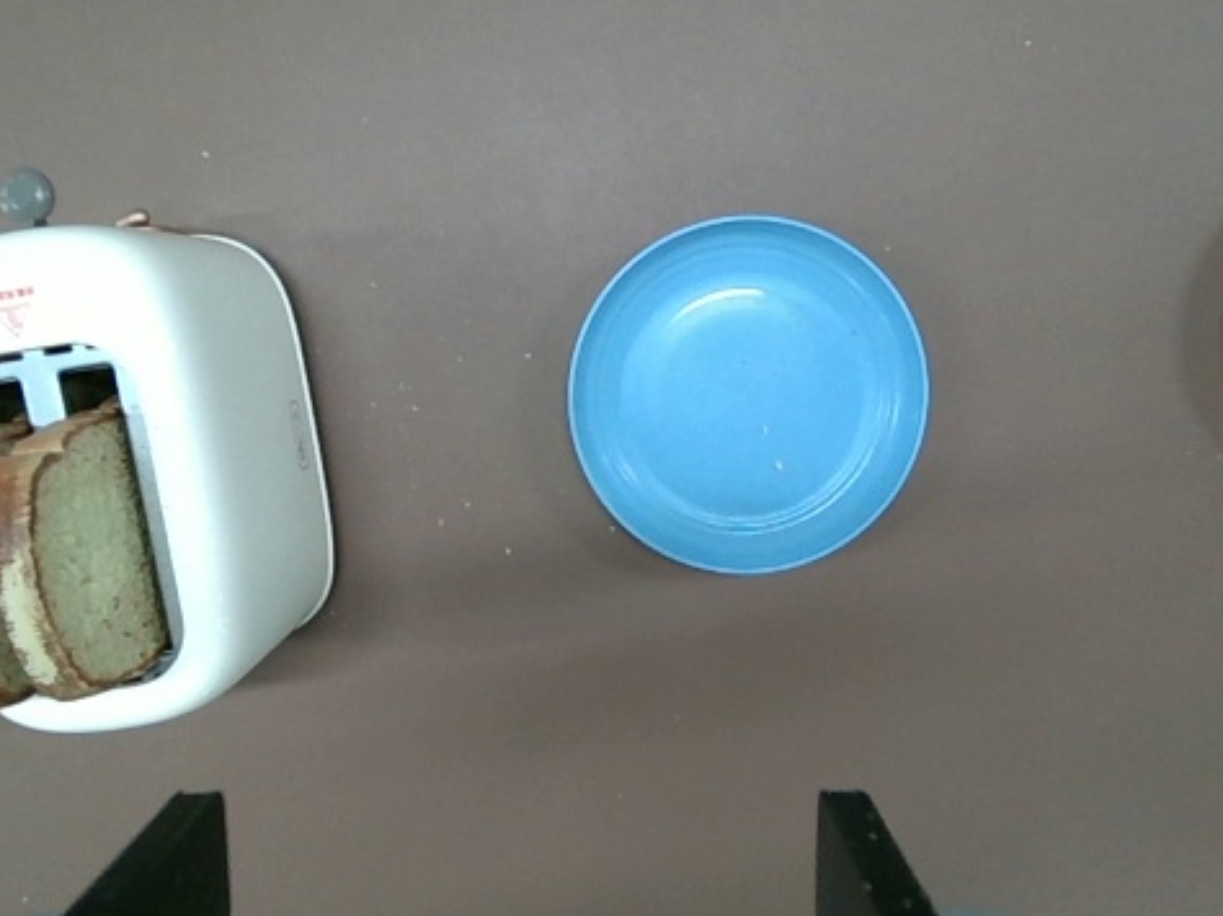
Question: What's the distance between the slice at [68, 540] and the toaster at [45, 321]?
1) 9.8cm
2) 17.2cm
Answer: 1

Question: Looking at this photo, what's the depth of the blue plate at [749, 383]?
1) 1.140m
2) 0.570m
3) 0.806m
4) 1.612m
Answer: 2

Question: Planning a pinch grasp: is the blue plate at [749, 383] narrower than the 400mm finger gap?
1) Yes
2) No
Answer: 1

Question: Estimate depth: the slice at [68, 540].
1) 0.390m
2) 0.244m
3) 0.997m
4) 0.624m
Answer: 1

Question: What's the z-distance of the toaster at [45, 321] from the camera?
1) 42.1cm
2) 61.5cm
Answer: 1

